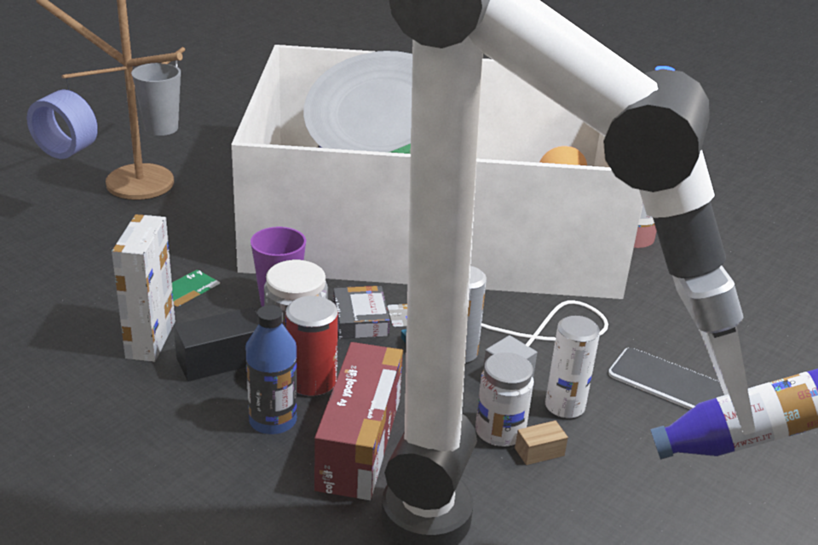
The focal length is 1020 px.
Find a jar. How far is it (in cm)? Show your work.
Location: (504, 398)
Opposite edges: (497, 445), (511, 353)
Size in the image = √((511 − 497)² + (445 − 353)²) = 93 px
True size ≈ 11.9 cm
Distance from the camera = focal length × true size ÷ size in the image = 1020 × 11.9 ÷ 93 = 130.5 cm
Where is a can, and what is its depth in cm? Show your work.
Location: (313, 343)
Opposite edges: (311, 295), (311, 395)
Size in the image = 395 − 295 = 100 px
True size ≈ 13.3 cm
Distance from the camera = focal length × true size ÷ size in the image = 1020 × 13.3 ÷ 100 = 135.7 cm
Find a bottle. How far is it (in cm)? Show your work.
Location: (271, 374)
Opposite edges: (247, 369), (296, 369)
Size in the image = 296 − 247 = 49 px
True size ≈ 5.9 cm
Distance from the camera = focal length × true size ÷ size in the image = 1020 × 5.9 ÷ 49 = 122.8 cm
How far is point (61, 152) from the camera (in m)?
1.585
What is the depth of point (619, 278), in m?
1.562
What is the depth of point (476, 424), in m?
1.298
